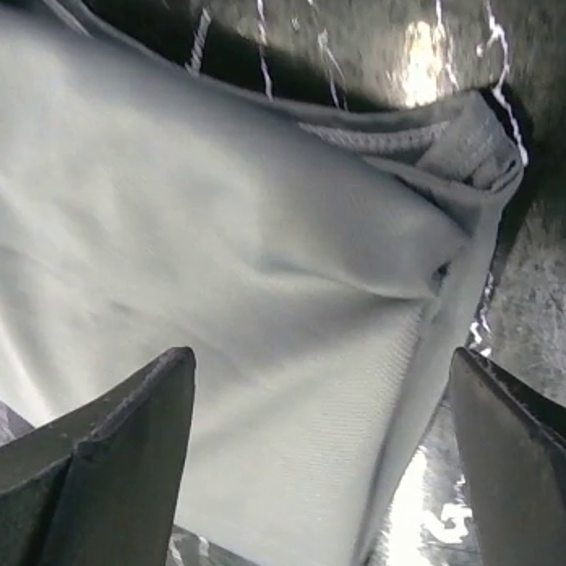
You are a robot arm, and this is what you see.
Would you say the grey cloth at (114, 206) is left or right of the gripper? Left.
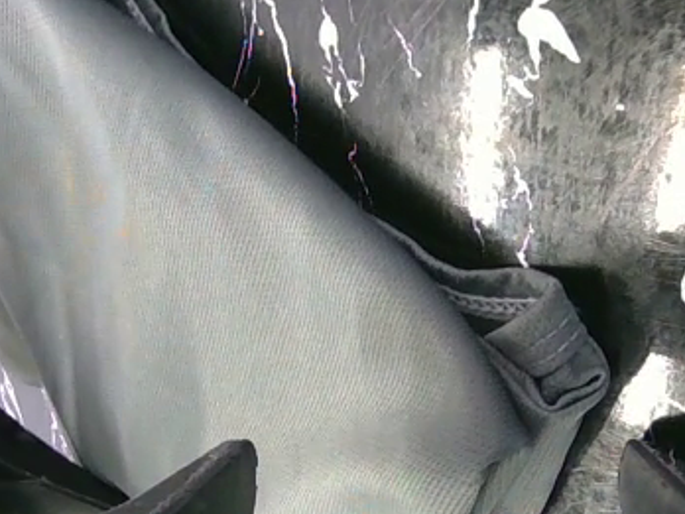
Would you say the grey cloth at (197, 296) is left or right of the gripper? Left.
